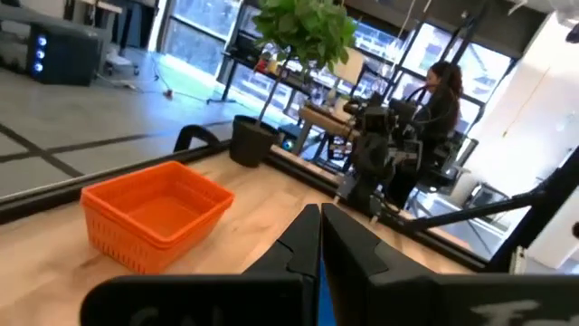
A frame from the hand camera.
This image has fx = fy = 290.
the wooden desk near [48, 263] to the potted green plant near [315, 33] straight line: 54.6 centimetres.
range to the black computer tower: 281.3 centimetres.
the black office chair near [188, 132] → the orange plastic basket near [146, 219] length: 34.7 centimetres.
